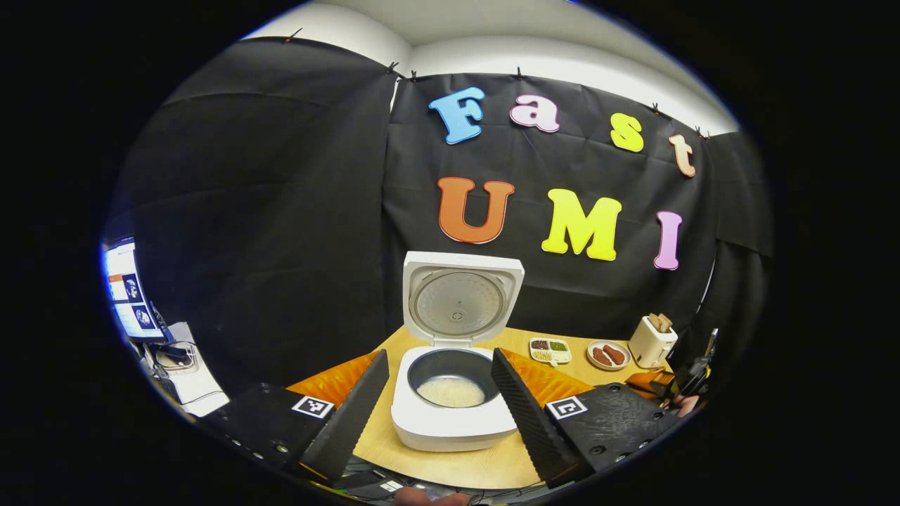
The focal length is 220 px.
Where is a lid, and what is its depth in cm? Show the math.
Pixel: (460, 287)
Opposite edges: (402, 295), (514, 303)
Apparent size = sqrt((514 - 402)^2 + (303 - 295)^2) = 112 px
Physical size: about 22.1 cm
Distance = focal length * physical size / apparent size = 220 * 22.1 / 112 = 43.4 cm
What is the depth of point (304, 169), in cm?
58.9
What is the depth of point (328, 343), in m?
0.752
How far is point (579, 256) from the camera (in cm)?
79.6
